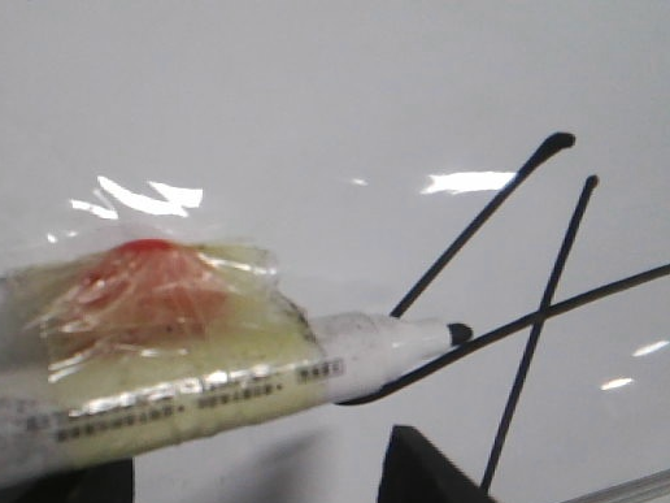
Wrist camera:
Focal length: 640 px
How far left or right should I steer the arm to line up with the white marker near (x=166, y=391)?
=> Close to 13 millimetres to the left.
